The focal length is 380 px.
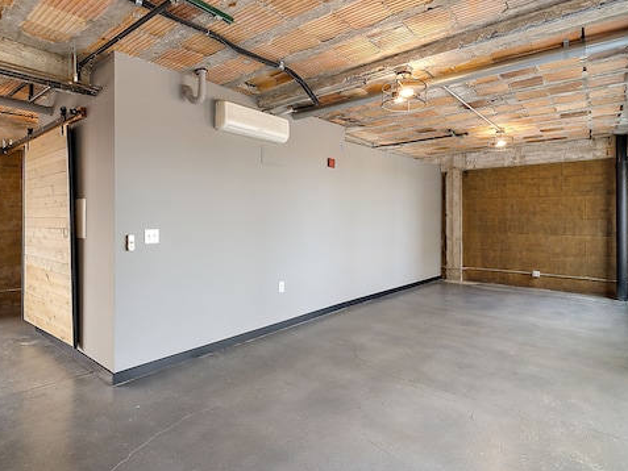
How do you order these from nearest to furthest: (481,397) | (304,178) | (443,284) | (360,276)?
1. (481,397)
2. (304,178)
3. (360,276)
4. (443,284)

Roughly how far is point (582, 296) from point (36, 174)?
8100 millimetres

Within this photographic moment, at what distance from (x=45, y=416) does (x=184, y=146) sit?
2326 mm

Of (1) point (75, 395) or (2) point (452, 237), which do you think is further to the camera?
(2) point (452, 237)

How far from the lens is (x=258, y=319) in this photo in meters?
4.38

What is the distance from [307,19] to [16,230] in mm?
5808

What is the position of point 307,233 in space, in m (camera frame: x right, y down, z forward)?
(-0.08, -0.03, 4.99)

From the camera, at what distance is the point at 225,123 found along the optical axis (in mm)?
3734

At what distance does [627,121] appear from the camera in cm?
517

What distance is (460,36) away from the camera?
2.81m

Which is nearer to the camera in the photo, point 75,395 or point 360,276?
point 75,395

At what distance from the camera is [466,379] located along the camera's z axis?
10.5 ft

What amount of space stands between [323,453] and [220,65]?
315cm

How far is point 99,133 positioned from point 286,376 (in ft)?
8.64

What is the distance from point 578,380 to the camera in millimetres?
3114

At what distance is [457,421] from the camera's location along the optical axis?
255 cm

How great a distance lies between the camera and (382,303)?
6069 millimetres

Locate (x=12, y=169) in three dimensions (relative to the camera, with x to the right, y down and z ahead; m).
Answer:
(-4.59, -1.03, 5.97)

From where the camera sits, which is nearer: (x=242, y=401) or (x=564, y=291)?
(x=242, y=401)

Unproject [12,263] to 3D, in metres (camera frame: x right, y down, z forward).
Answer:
(-4.55, 0.41, 5.98)

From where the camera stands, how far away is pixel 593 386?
9.89 feet

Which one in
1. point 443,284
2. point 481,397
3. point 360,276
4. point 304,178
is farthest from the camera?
point 443,284

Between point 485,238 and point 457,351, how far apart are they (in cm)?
466
